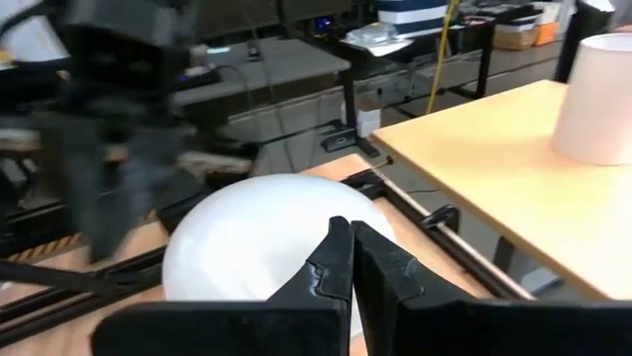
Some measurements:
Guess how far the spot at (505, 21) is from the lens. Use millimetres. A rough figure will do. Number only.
2299
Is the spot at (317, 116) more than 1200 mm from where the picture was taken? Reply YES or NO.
YES
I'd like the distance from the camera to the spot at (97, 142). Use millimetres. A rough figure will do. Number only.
174
